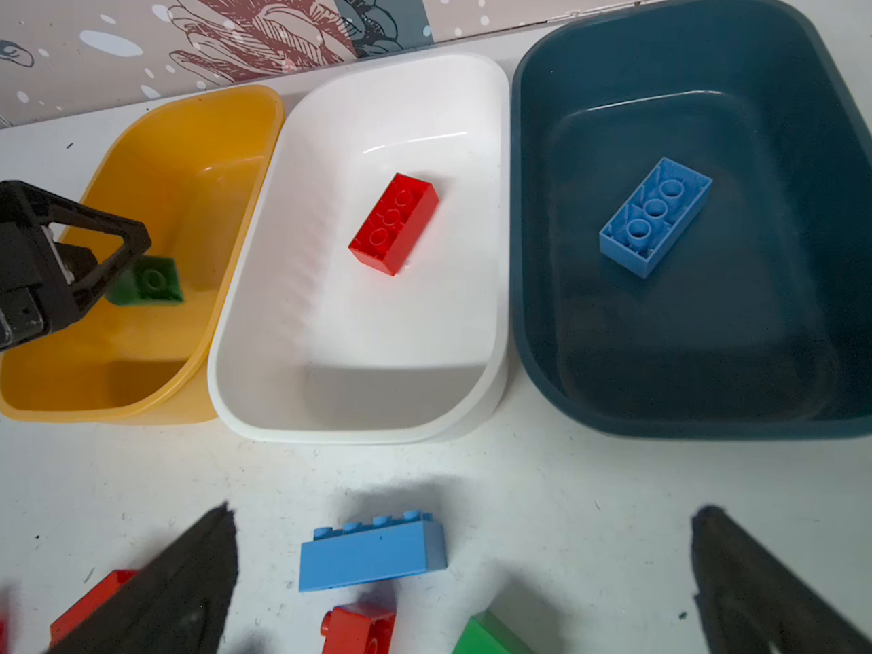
Move the jaws to point at the loose blue brick located at (372, 555): how far each way? A rough figure will do.

left 4 cm / down 12 cm

How does the arm need to move the fingertips, in the gripper frame, to reach the yellow tub located at (209, 120)? A rough figure will do.

left 21 cm / up 2 cm / forward 34 cm

How much should the hand move up or down, in its own frame, to line up with the red brick located at (355, 640)? A rough figure will do.

down 14 cm

How much more must the gripper move forward for its fingers to be level with the loose blue brick located at (372, 555)? A rough figure will do.

about 7 cm

Checking alignment with the red brick located at (355, 640): does the arm go left or right?

left

Going 9.6 cm along the direction the fingers point: short of the red brick located at (355, 640) still? Write 1 for yes and 0 for no.

0

